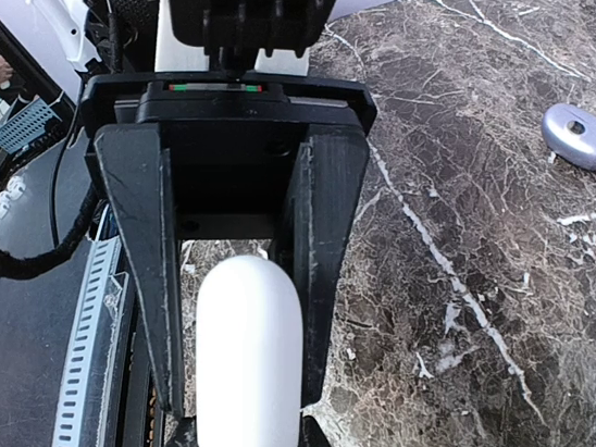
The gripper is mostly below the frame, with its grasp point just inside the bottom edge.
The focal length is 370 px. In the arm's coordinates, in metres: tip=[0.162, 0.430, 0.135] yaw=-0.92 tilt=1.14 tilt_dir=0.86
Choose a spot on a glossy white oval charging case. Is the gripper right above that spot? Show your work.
Glossy white oval charging case: pixel (247, 363)
Spot straight below the gripper: (246, 433)
Gap right in the picture ≈ 0.014 m
Gap up in the picture ≈ 0.010 m
Picture right, in the arm's axes = (cos(yaw), sin(yaw)) = (cos(-0.92), sin(-0.92)) = (0.606, -0.796)
Picture up, in the arm's axes = (-sin(yaw), cos(yaw)) = (0.796, 0.606)
Move = gap right × picture right + gap up × picture up = 0.014 × (0.606, -0.796) + 0.010 × (0.796, 0.606) = (0.016, -0.005) m
New position = tip + move = (0.162, 0.430) + (0.016, -0.005) = (0.178, 0.425) m
Distance to move = √(0.016² + (-0.005)²) = 0.017 m
Lined up (within 0.02 m)? 0.017 < 0.02, so yes
